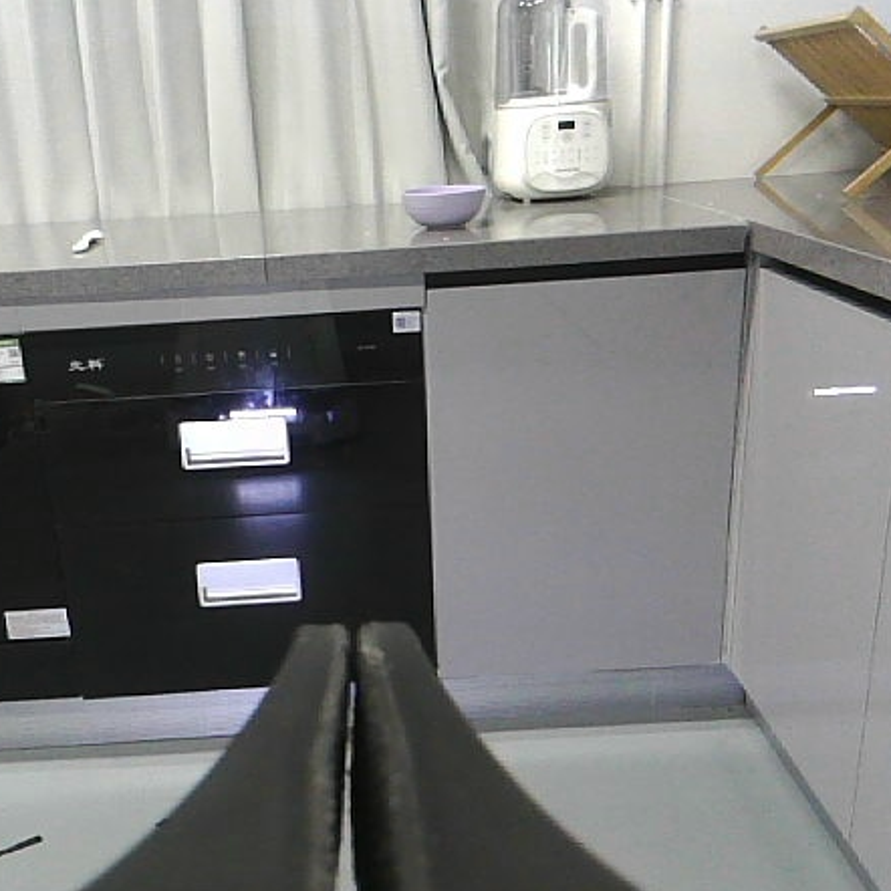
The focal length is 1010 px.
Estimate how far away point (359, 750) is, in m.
0.098
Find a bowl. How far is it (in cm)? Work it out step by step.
Location: (440, 206)
Endpoints: (404, 205), (480, 205)
Apparent span = 480 − 404 = 76 px
Real span ≈ 11.9 cm
Distance = focal length × real span / apparent span = 1010 × 11.9 / 76 = 158.1 cm
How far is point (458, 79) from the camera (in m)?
1.858
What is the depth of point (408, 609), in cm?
159.1
